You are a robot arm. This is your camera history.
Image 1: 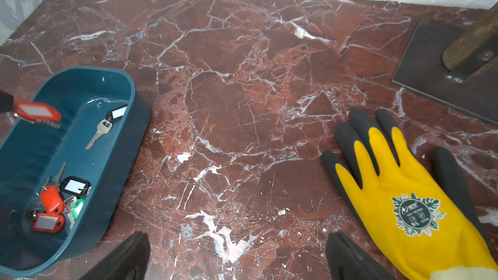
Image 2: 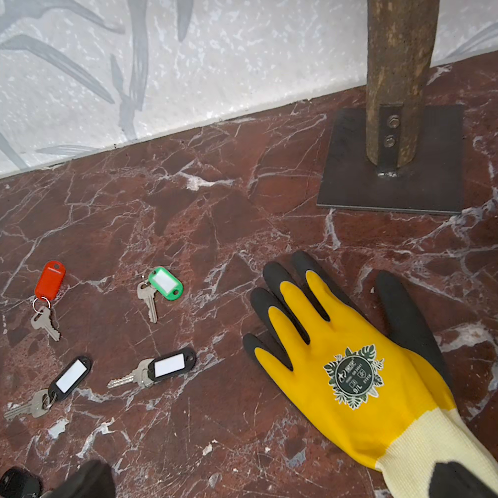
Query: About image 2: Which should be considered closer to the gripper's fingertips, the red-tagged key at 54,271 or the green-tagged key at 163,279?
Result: the green-tagged key
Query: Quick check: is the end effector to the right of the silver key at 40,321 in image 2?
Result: yes
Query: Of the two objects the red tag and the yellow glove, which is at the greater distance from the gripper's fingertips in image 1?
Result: the red tag
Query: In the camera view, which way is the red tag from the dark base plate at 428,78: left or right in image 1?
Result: left
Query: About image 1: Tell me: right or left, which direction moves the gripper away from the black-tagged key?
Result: right
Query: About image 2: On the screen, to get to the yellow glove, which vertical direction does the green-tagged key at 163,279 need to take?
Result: down
